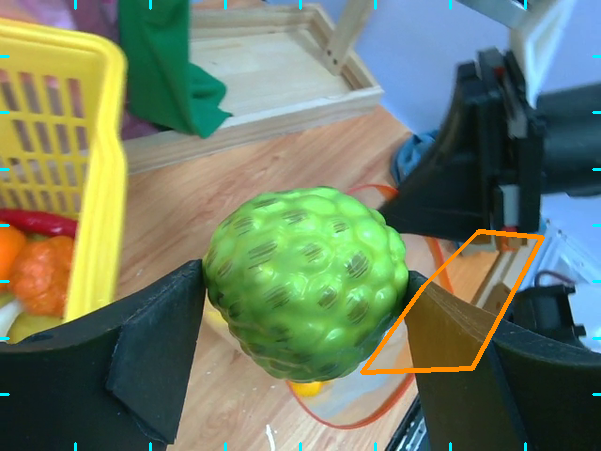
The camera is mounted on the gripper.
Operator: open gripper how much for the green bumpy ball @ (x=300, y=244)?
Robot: About 2.8 inches.
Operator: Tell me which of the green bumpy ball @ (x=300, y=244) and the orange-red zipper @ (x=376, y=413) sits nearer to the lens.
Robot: The green bumpy ball.
